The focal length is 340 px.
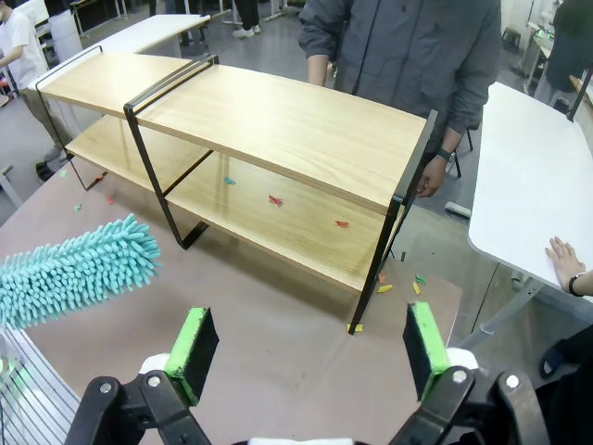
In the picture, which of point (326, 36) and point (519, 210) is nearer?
point (326, 36)

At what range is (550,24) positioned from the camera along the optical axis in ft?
9.70

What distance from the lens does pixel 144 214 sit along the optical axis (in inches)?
30.72

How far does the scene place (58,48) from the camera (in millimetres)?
1755

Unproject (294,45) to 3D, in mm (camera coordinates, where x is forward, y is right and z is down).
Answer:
(3235, -33, -1967)

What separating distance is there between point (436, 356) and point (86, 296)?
0.46 m

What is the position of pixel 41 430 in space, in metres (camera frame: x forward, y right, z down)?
(0.427, -0.503, 0.396)

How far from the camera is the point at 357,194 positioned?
1.142 feet

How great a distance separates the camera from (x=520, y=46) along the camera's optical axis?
3728 mm

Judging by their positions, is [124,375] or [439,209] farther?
[439,209]

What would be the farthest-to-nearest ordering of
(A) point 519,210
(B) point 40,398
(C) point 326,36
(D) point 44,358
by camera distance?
(A) point 519,210
(C) point 326,36
(D) point 44,358
(B) point 40,398

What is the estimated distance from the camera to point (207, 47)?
323.2cm

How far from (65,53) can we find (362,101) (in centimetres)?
251.3

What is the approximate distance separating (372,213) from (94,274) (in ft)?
1.50

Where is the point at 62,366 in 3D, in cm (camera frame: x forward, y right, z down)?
(52.5, -48.0, 28.1)

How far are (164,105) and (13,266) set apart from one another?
1.123 ft

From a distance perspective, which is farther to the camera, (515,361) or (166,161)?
(515,361)

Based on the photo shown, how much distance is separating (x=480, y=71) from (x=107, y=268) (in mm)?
820

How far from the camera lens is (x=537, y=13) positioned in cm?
313.8

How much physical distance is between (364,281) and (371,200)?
0.609 feet

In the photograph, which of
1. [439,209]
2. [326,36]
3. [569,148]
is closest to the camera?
[326,36]

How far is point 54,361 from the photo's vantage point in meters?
0.53

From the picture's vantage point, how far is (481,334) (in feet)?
3.42
